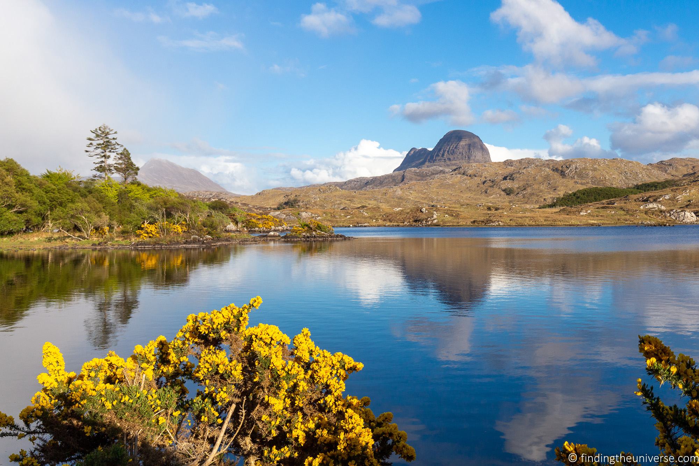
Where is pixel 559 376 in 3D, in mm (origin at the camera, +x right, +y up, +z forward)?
(8621, -5910, 16641)

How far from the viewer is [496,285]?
125 feet

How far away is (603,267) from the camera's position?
1925 inches

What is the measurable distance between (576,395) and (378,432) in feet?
30.5

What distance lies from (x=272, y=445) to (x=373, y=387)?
21.0ft

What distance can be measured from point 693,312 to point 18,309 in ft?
151

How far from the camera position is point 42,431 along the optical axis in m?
8.77

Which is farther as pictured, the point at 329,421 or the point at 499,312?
the point at 499,312

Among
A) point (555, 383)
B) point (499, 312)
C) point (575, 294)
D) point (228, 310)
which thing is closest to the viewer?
point (228, 310)

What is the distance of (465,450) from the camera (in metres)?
11.8

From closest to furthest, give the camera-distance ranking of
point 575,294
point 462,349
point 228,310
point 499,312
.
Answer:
point 228,310
point 462,349
point 499,312
point 575,294

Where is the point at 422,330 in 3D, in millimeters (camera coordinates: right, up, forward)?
(4245, -5681, 23562)

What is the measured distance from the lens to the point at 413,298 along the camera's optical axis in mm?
32812

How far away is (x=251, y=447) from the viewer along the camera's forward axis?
401 inches

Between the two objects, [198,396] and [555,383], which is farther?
[555,383]

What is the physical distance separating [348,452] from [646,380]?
14.1 meters

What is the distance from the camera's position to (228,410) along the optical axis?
1066 centimetres

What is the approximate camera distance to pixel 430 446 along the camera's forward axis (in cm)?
1193

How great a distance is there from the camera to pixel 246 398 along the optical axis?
34.7 feet

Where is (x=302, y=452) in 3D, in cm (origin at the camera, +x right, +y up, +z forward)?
(-113, -529, 973)

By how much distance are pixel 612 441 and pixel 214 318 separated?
12155 mm

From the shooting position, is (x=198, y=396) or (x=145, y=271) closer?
(x=198, y=396)

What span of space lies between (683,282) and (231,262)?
177 ft
